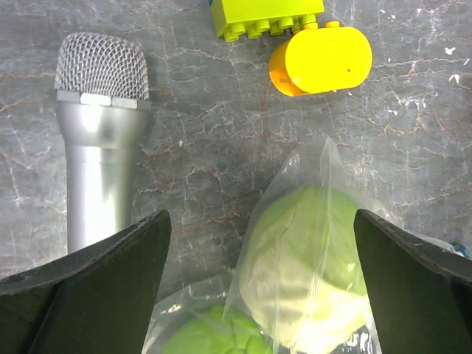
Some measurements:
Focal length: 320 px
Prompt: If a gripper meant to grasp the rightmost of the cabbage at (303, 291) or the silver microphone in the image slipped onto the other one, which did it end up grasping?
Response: The silver microphone.

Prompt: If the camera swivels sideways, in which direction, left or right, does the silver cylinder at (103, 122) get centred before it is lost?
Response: Left.

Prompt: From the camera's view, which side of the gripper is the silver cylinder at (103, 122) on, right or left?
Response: Left.

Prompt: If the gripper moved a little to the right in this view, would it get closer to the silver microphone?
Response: No.

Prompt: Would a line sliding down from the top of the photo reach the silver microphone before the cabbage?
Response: Yes.

